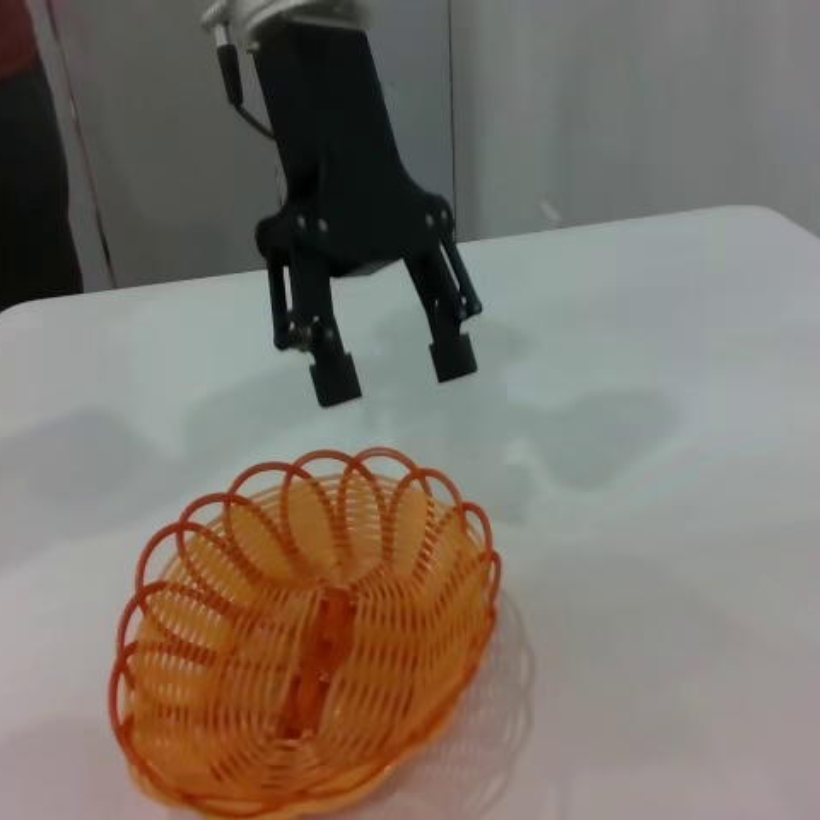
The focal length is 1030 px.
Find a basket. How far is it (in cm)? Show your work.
Position in the image: (301, 650)
Edges: (118, 632), (491, 632)
Apparent span = 491 - 118 = 373 px
True span ≈ 15.4 cm
Depth = focal length · true span / apparent span = 1030 · 15.4 / 373 = 42.5 cm
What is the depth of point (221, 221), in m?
2.207
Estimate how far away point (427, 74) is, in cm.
215.3
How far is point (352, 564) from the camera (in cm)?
45.7
